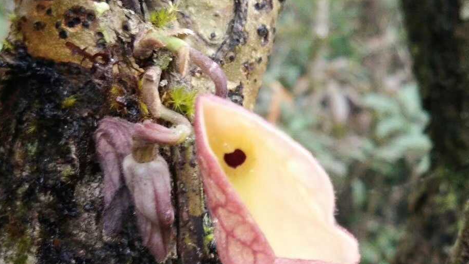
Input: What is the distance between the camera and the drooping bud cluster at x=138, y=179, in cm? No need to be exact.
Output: The depth is 21 cm.
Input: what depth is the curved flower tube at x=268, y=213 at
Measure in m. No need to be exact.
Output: Approximately 0.21 m.
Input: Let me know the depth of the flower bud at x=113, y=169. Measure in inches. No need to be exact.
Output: Around 9 in.
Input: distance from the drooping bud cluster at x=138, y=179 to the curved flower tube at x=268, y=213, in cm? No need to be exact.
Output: Close to 4 cm.
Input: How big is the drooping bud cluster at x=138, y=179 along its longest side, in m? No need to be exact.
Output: Estimated 0.04 m.
